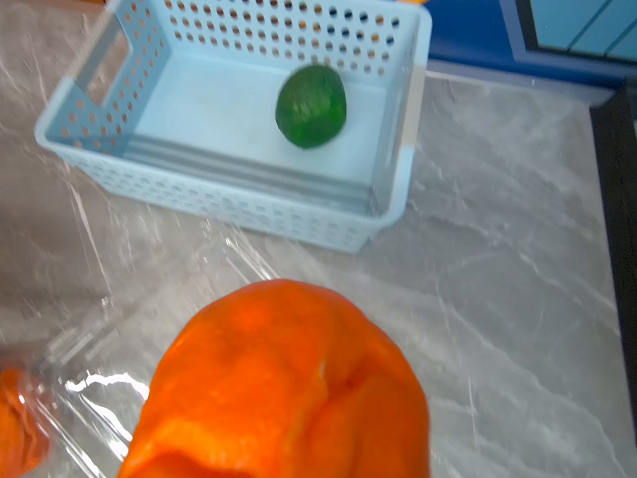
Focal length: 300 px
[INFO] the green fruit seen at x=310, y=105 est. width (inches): 2.7
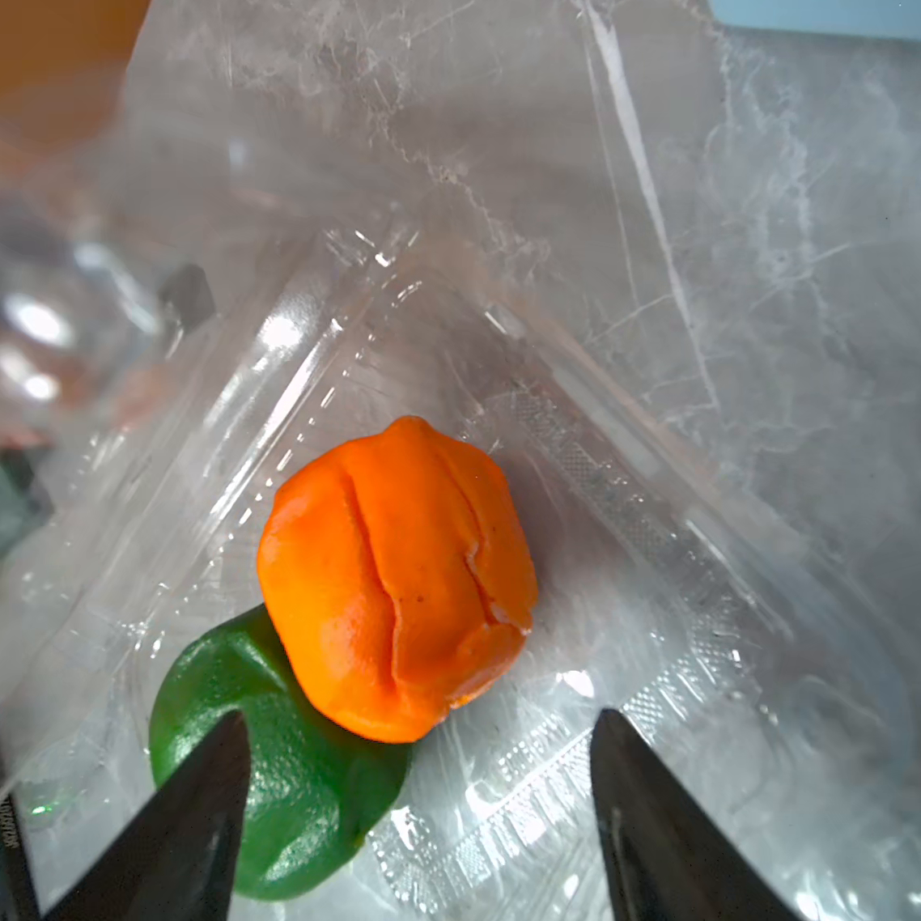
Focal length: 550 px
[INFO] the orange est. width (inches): 2.6
